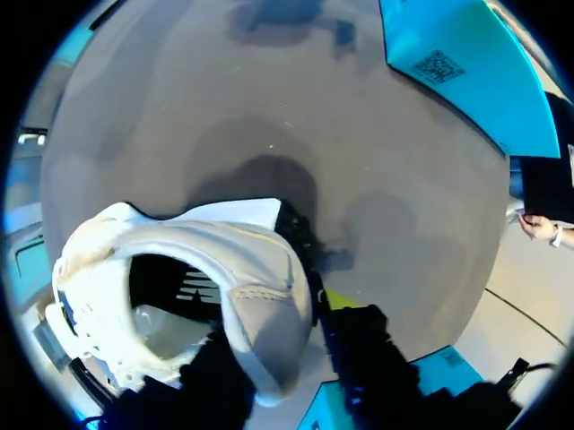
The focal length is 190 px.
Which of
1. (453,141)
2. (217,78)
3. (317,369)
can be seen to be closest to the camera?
(217,78)

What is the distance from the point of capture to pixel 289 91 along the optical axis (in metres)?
0.129

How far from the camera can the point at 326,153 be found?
0.143 meters

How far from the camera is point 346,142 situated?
0.468ft

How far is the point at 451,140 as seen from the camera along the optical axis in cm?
15.3

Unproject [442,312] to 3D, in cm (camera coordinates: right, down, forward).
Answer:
(22.2, 14.3, 20.5)

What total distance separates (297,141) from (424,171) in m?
0.129

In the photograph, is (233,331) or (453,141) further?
(453,141)

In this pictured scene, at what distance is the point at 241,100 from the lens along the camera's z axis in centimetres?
12.6

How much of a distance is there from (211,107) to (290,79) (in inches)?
2.75

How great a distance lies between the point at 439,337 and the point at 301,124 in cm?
39.5

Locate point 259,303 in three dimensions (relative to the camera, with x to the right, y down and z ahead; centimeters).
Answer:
(-1.5, 3.1, 6.4)

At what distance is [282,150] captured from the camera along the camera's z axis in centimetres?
13.8

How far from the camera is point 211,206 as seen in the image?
132 millimetres

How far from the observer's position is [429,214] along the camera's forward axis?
0.543 ft

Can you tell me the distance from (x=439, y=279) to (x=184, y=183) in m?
0.302

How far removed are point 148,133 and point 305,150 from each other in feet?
0.484

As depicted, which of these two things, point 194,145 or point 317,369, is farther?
point 317,369

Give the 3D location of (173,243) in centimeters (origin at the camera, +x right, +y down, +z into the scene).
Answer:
(-5.3, 1.0, 6.6)

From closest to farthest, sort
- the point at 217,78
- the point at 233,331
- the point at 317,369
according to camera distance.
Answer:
the point at 233,331 < the point at 217,78 < the point at 317,369

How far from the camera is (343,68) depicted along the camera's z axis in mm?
128

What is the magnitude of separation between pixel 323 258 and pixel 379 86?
17.1 cm

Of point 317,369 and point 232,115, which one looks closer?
point 232,115
